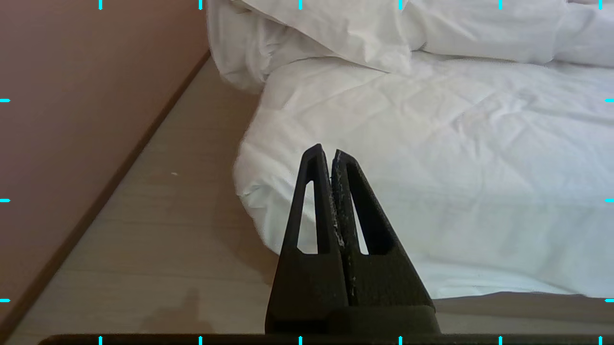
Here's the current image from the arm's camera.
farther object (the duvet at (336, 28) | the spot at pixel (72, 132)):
spot at pixel (72, 132)
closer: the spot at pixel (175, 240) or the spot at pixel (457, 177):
spot at pixel (457, 177)
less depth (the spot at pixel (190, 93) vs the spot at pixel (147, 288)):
spot at pixel (147, 288)
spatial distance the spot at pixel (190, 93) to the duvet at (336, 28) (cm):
130.3
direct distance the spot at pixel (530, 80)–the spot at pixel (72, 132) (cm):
134.5
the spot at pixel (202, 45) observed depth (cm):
203.1
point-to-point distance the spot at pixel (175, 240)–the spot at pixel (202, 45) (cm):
146.1
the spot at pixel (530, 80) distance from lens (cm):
68.4
